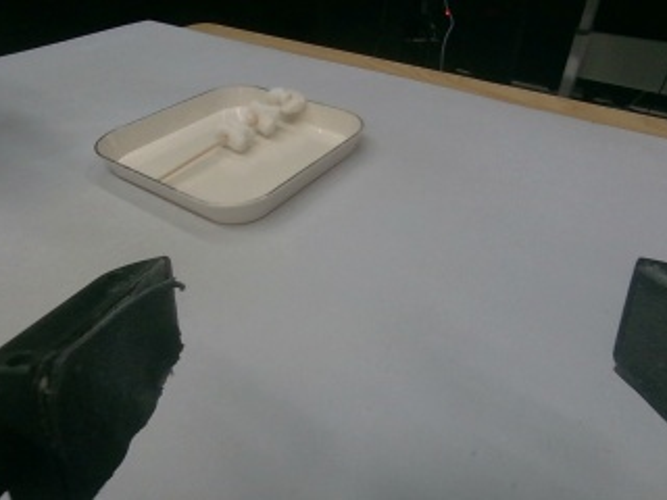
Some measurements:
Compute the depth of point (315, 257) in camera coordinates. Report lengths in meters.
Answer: About 0.249 m from the camera.
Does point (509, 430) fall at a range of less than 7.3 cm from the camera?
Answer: No.
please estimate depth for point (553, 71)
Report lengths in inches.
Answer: It's 62.2 in away.
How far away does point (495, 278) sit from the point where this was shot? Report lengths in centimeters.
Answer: I'd estimate 23.3 cm.
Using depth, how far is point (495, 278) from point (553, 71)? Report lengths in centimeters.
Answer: They're about 165.3 cm apart.
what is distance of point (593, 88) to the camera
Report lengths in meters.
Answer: I'd say 1.531 m.
